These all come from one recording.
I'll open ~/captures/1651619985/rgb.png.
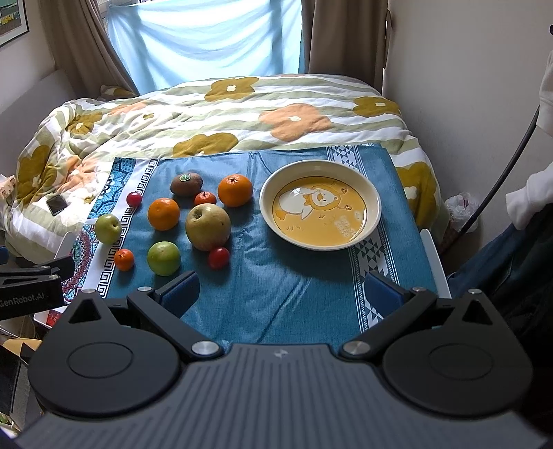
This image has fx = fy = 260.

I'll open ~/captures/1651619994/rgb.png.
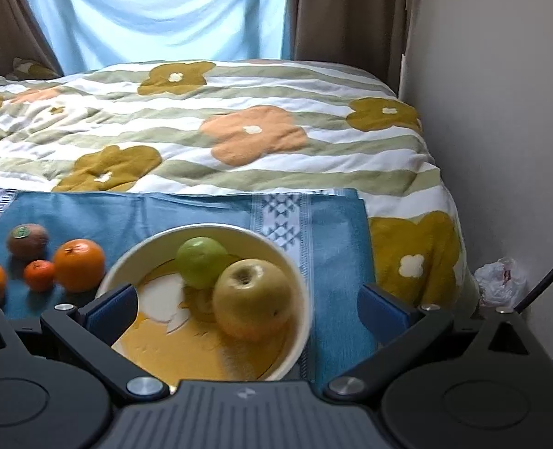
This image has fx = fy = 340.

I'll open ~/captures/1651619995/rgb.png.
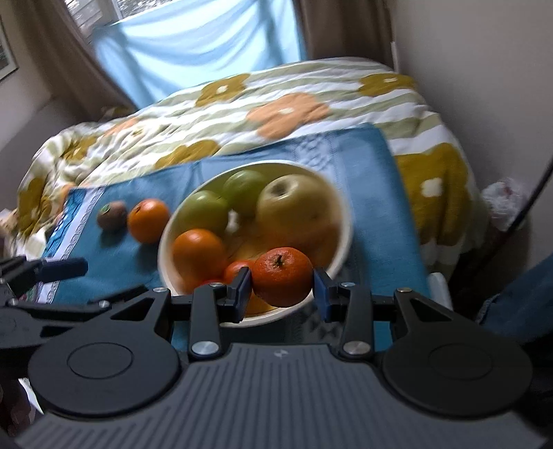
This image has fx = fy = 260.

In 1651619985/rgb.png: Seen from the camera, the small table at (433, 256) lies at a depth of 13.5 inches.
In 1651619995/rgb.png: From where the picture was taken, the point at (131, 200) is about 15.7 inches away.
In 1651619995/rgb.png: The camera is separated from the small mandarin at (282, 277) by 4.9 inches.
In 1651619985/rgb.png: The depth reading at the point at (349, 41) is 50.8 inches.
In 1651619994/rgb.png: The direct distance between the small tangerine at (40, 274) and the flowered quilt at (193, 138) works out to 25.1 inches.
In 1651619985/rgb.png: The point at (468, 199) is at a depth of 31.2 inches.
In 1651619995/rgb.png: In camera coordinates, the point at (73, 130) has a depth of 46.4 inches.
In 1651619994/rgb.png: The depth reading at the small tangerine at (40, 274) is 12.6 inches.
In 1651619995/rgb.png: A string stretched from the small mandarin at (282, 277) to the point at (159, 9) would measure 69.6 inches.
